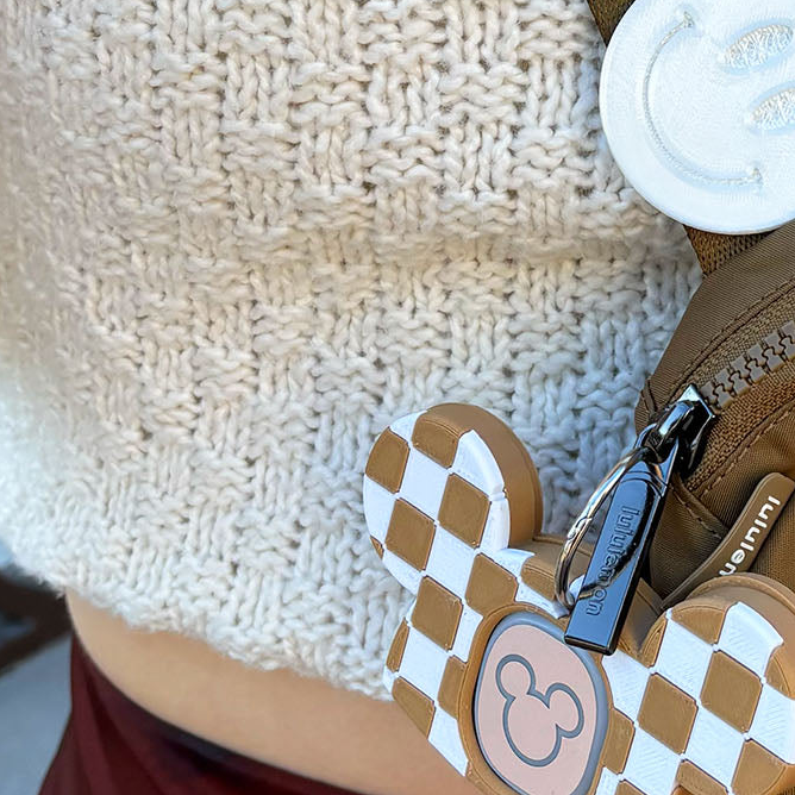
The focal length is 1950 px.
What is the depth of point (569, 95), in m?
0.351
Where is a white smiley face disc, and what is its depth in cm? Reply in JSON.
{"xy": [737, 94], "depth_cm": 34.3}
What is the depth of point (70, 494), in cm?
40.4
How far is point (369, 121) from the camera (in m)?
0.348
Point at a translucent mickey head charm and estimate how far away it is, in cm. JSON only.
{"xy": [581, 706], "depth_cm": 32.5}
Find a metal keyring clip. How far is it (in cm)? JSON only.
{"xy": [588, 523], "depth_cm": 33.5}
